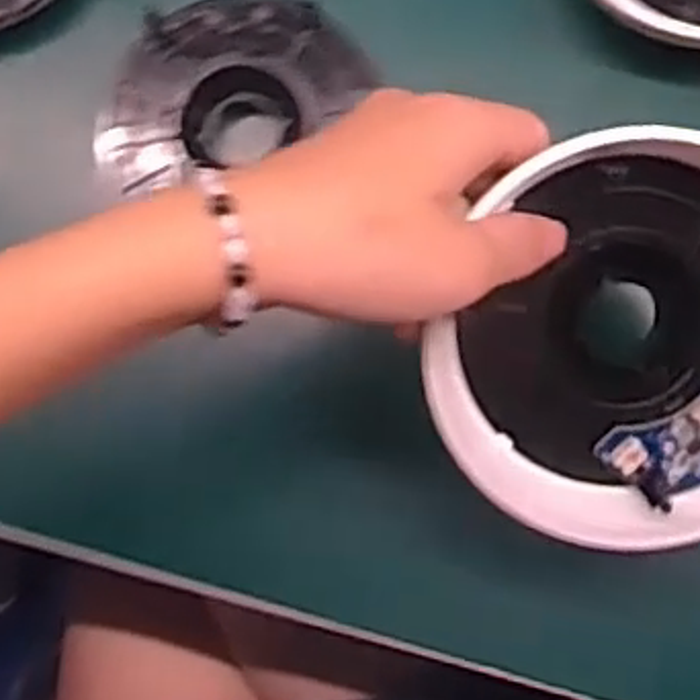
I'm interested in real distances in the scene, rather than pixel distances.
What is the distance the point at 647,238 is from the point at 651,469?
68 mm

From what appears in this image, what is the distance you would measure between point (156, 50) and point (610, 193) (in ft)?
0.629

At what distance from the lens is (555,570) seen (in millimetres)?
458

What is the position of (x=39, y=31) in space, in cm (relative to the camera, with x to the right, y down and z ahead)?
(-12.2, -12.5, 45.4)

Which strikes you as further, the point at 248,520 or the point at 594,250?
the point at 248,520

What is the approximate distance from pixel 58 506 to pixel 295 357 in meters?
0.104

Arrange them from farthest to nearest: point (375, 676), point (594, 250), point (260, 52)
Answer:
1. point (375, 676)
2. point (260, 52)
3. point (594, 250)

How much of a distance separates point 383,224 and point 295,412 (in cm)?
19.4

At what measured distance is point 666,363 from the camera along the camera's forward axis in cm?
33.5

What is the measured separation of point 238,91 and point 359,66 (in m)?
0.047

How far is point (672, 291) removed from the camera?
13.08 inches

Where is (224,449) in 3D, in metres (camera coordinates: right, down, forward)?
(-0.049, 0.038, 0.456)

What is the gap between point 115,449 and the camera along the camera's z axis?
44.4 centimetres

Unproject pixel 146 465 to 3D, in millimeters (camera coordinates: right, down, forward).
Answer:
(-77, 44, 448)

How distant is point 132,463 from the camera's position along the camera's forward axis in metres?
0.446

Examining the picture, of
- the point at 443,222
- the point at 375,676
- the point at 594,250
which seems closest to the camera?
the point at 443,222

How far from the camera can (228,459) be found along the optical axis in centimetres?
45.8

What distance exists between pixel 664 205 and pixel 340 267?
0.366ft

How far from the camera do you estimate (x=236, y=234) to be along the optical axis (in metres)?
0.270

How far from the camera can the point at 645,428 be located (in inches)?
13.31

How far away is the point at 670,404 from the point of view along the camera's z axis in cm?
33.6

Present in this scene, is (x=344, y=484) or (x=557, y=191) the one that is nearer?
(x=557, y=191)

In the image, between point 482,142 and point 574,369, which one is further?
point 574,369
